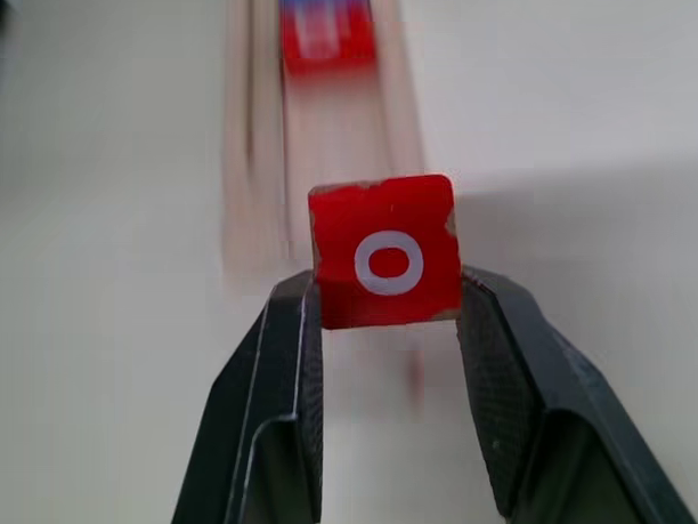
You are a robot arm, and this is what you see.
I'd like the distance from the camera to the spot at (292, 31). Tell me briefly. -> The camera is 159 mm from the spot at (292, 31).
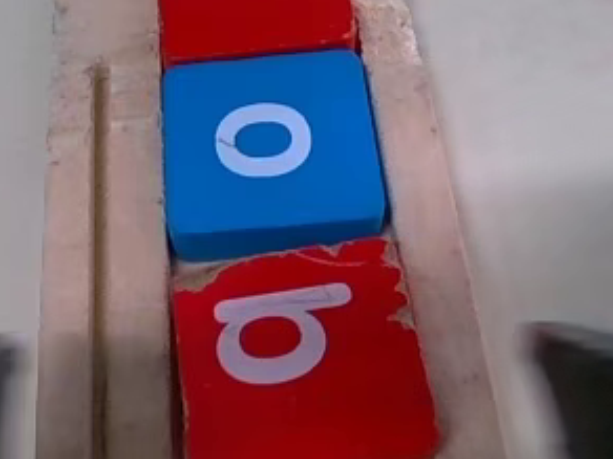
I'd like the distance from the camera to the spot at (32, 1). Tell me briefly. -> The camera is 155 mm from the spot at (32, 1).
